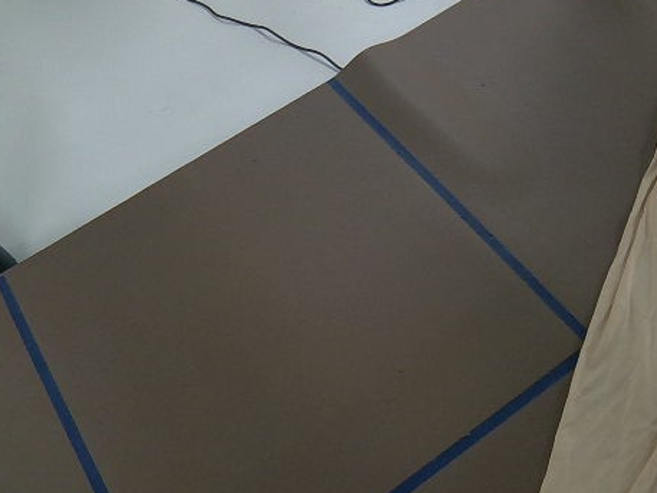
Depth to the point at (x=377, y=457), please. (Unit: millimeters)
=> Approximately 527 mm.
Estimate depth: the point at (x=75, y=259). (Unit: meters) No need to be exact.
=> Approximately 0.67 m.
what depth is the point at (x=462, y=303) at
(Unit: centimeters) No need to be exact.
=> Approximately 59 cm.
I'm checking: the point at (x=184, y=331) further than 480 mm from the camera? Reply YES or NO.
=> YES.
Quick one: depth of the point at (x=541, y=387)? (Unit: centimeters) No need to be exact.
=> Approximately 54 cm.
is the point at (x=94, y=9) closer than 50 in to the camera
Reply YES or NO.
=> YES.
